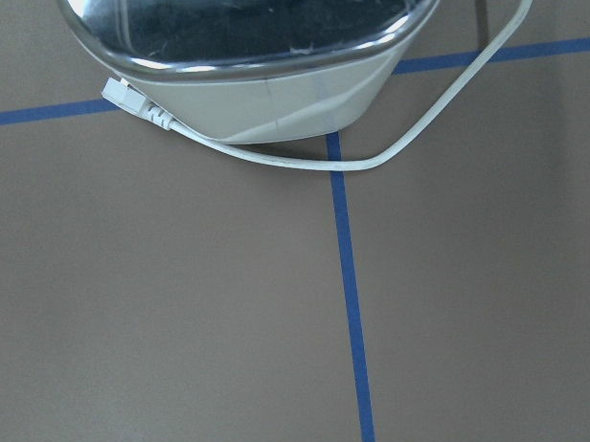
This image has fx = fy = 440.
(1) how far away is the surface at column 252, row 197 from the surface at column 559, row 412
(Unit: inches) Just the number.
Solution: 11.7
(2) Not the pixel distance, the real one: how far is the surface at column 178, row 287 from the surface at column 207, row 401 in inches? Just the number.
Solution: 3.7
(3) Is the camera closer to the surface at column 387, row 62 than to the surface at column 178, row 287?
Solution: yes
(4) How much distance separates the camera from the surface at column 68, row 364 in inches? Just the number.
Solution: 14.1
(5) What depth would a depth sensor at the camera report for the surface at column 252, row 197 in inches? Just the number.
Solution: 13.9
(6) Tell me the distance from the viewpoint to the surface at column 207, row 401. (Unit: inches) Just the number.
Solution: 14.0
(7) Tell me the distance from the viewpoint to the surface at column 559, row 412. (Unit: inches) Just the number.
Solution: 13.8
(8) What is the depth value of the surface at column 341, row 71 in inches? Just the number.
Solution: 7.0
